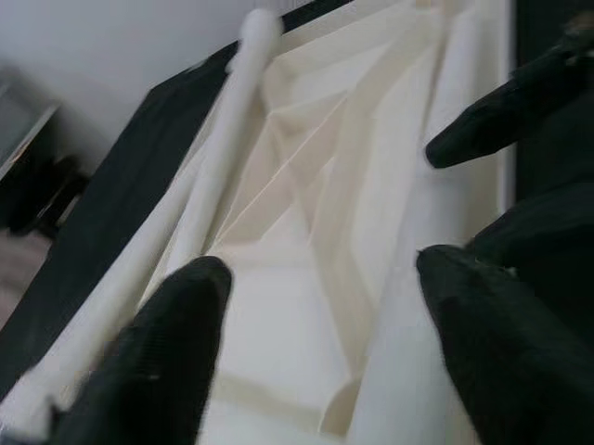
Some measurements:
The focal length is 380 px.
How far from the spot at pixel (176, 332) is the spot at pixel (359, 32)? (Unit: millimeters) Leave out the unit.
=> 422
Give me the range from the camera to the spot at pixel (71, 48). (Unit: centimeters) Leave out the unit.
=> 85.3
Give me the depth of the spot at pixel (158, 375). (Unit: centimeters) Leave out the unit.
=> 6.4
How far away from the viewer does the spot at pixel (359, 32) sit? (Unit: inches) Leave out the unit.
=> 16.3
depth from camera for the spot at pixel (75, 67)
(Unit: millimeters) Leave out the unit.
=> 891
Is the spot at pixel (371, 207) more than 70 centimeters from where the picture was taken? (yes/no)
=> no
